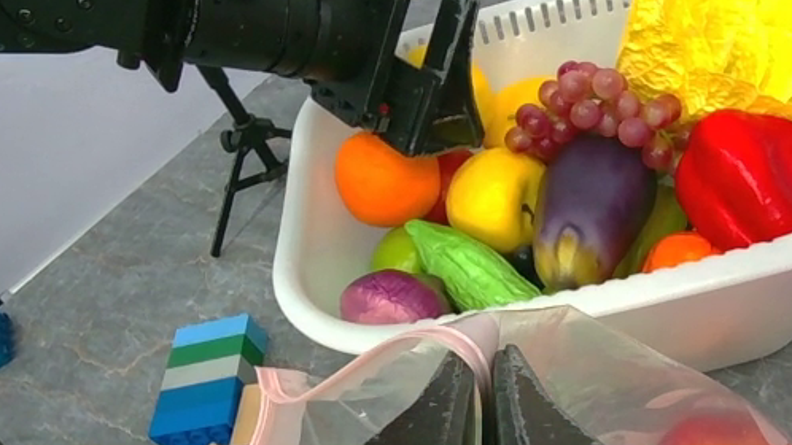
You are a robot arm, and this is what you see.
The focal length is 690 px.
### If the robot was trying to centre the eggplant at x=600, y=183, did its aim overshoot to the right?
No.

### Is a left pan the correct fix for the white basket at x=716, y=310 being off-centre?
No.

### Viewing this image upside down (turned, not mirrored), which side of the eggplant at x=600, y=183 is the red pepper at x=754, y=186 on, left or right?
Left.

